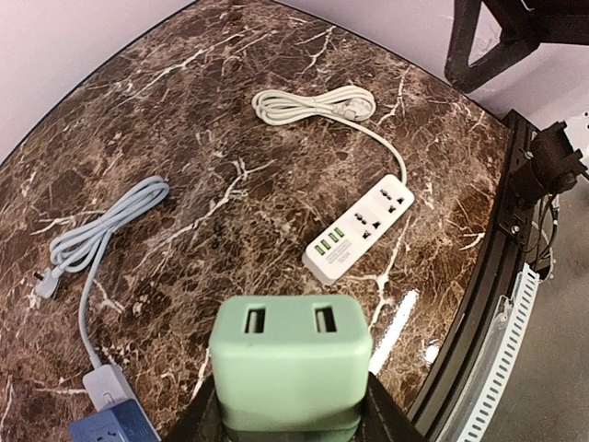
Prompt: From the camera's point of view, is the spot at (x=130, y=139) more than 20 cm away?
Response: Yes.

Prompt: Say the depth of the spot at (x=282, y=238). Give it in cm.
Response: Around 37.6 cm.

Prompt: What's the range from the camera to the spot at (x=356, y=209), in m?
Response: 0.365 m.

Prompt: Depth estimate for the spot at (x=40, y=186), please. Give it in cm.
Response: Around 37.4 cm.

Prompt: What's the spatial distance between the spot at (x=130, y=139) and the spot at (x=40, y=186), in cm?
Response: Just about 16.1 cm.

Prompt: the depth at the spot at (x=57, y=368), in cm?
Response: Maybe 28.7 cm.

